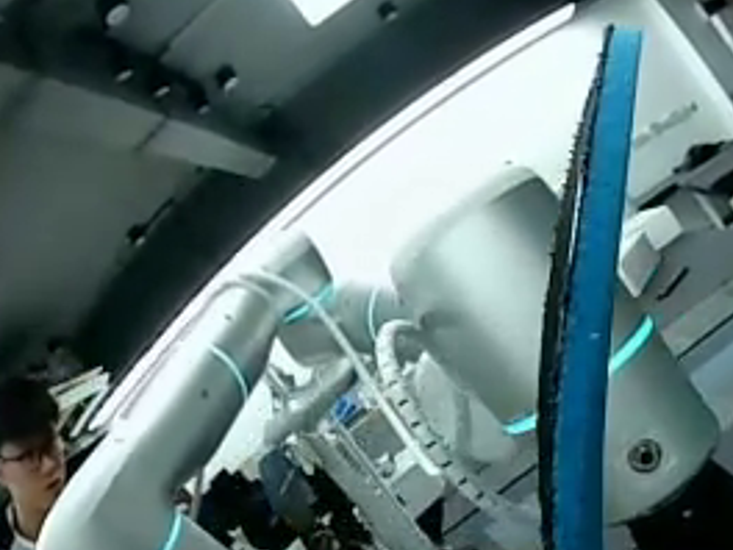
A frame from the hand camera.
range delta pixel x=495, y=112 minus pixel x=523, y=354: 15 ft.
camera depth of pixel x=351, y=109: 16 ft.
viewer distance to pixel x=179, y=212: 17 ft.
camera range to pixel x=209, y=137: 13 ft.
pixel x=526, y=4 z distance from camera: 15 ft.
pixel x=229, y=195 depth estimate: 17 ft.
